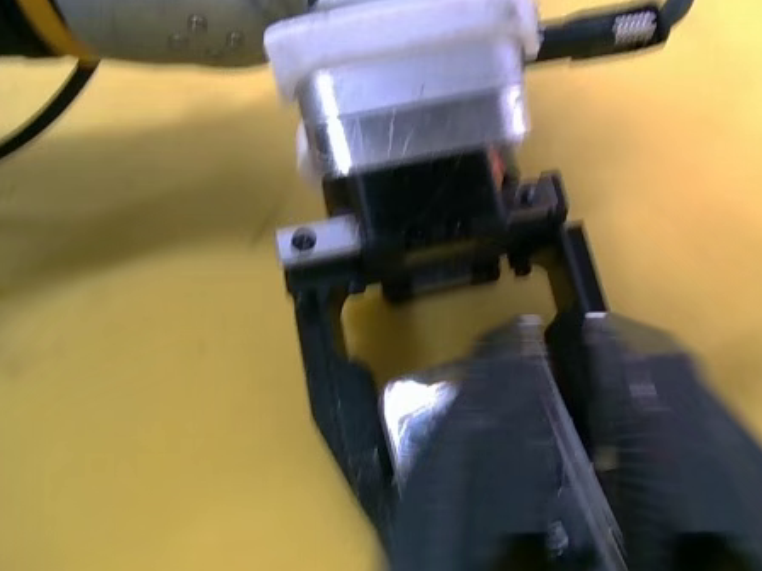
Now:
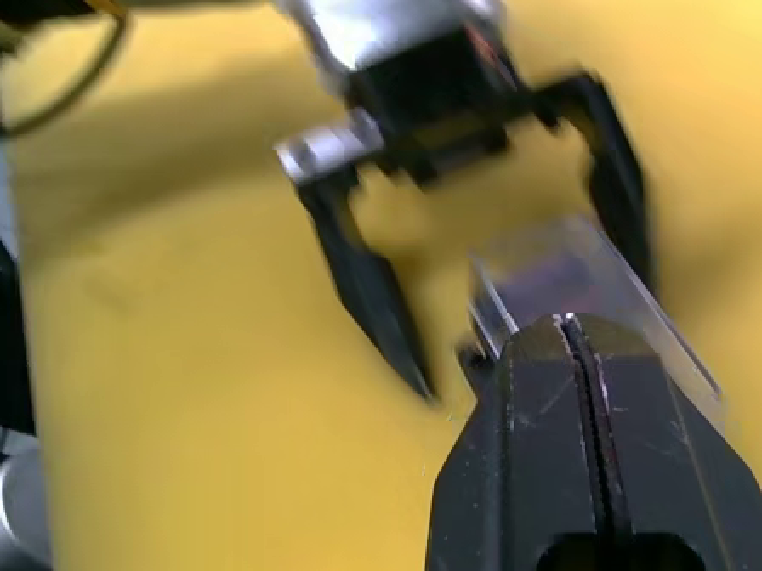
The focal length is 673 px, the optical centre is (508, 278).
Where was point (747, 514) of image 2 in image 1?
on the gripper
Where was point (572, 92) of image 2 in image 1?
moved
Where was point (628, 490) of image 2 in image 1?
on the gripper
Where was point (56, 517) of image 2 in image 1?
out of view
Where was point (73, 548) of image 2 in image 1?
out of view
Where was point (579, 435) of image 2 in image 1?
on the gripper
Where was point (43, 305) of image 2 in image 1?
out of view
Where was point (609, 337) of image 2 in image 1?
on the gripper
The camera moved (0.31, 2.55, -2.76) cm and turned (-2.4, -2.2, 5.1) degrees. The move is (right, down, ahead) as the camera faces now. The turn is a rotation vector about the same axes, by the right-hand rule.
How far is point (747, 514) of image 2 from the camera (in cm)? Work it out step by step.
Same point in image 1: it moves with the camera, so can't triangulate
Estimated depth ~ 6.2 cm
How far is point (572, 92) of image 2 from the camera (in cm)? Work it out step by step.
Same point in image 1: it moved, so can't triangulate
Estimated depth ~ 20.6 cm
